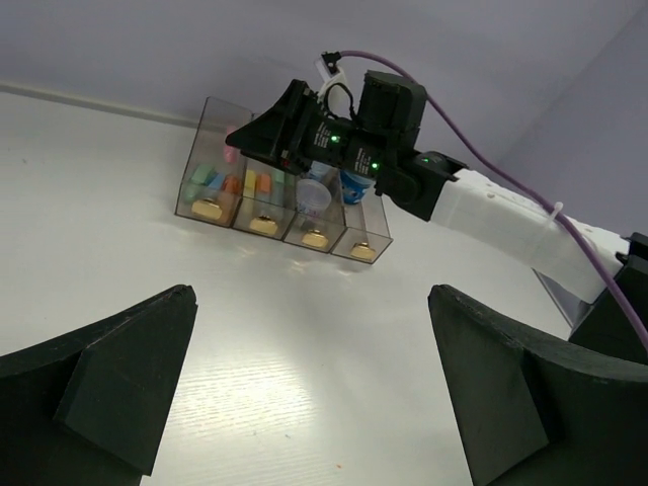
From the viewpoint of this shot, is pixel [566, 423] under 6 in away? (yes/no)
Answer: yes
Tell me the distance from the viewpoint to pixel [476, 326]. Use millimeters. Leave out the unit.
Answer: 105
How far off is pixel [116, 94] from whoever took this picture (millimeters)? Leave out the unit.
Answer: 640
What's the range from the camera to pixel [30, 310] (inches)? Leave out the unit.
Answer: 15.3
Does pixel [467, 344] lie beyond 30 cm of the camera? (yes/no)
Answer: no
